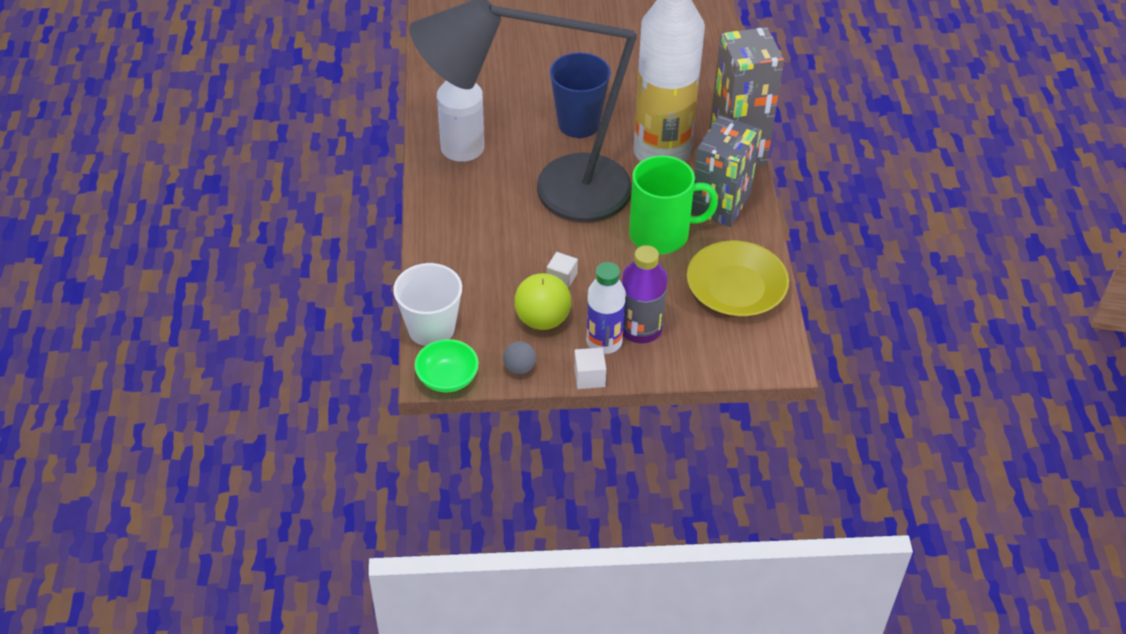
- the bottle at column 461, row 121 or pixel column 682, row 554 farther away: The bottle at column 461, row 121.
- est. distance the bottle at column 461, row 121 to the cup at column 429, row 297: 0.30 m.
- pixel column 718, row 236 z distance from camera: 2.07 m.
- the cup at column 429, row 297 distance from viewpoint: 1.95 m.
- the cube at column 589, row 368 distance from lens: 1.86 m.
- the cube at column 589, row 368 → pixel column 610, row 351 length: 0.07 m.
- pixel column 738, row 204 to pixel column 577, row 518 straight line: 0.98 m.
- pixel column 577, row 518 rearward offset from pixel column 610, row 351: 0.93 m.
